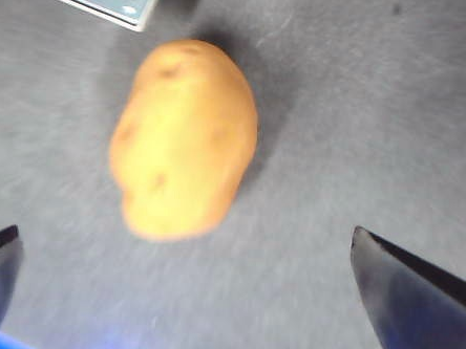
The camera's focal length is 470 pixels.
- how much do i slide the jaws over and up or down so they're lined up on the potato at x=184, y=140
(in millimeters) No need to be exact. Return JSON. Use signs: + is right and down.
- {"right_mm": -2, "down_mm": -3}
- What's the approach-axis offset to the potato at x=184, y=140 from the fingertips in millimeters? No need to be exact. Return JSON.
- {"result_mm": 71}
